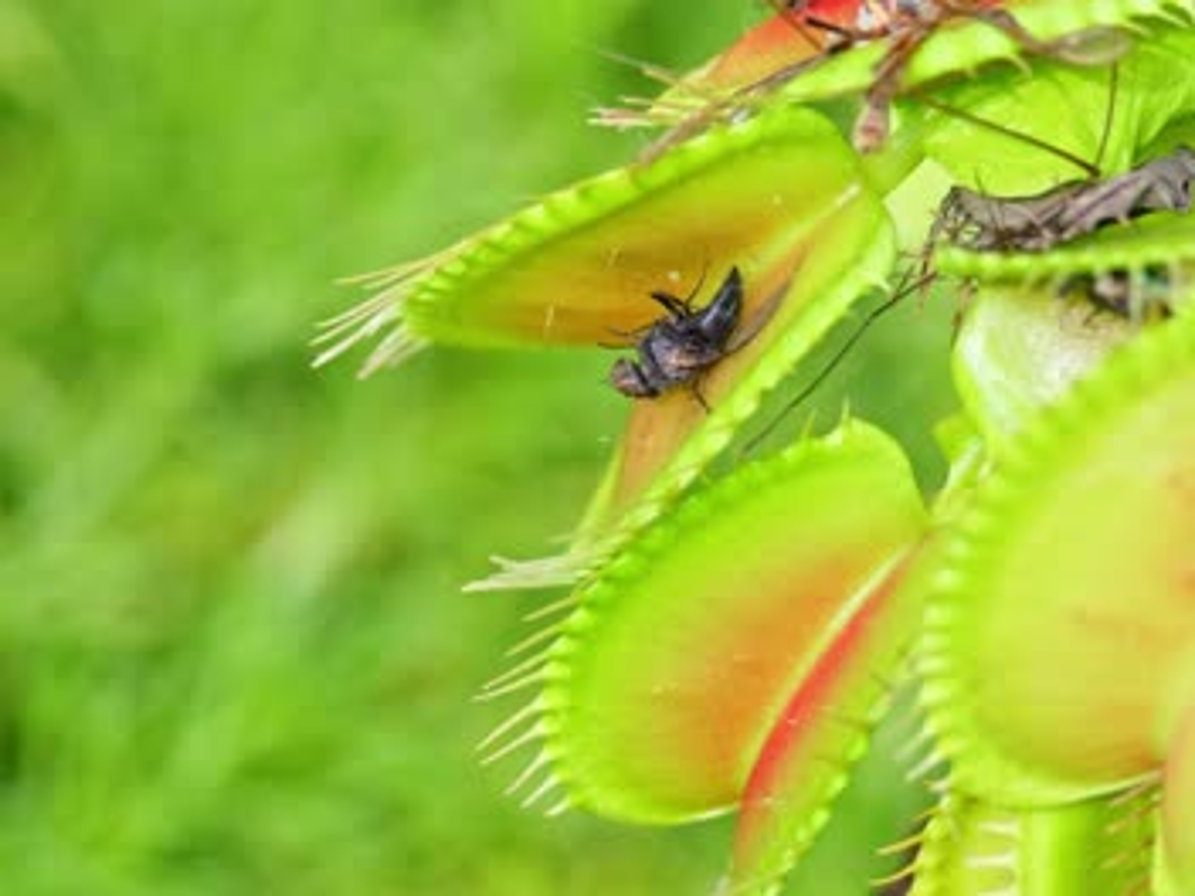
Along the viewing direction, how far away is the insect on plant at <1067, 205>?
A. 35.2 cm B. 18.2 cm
B. 18.2 cm
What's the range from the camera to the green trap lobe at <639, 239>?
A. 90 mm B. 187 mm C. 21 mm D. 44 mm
B. 187 mm
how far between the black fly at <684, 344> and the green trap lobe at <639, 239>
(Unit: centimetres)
0.5 cm
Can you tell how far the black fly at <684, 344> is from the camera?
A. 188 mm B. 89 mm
A. 188 mm
